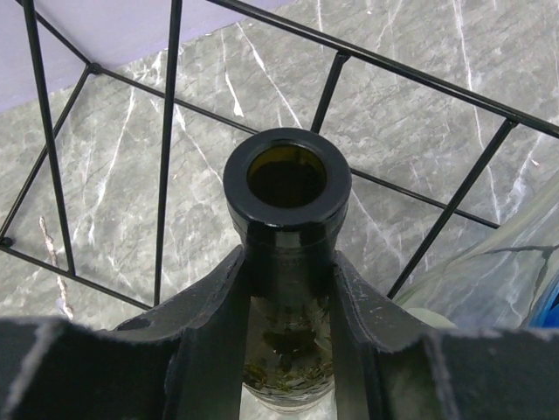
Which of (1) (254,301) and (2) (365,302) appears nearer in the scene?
(2) (365,302)

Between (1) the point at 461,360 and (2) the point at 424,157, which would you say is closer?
(1) the point at 461,360

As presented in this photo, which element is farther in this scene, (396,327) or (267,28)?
(267,28)

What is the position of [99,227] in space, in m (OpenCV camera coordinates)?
(-0.176, 0.018, 0.384)

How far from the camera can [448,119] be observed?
1.226ft

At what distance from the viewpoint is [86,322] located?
14.73 inches

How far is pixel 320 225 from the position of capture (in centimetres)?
9.7

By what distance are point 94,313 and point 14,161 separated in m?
0.174

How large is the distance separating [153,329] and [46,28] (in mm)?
359

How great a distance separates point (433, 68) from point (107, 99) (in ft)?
1.107

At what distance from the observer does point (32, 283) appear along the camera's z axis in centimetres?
38.2

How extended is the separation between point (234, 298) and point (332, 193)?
40 mm

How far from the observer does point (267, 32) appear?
396 millimetres

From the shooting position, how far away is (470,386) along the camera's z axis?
0.031m

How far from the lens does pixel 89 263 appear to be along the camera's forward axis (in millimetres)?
380

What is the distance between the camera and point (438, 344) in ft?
0.121

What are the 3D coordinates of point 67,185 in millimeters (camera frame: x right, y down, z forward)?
(-210, -25, 391)
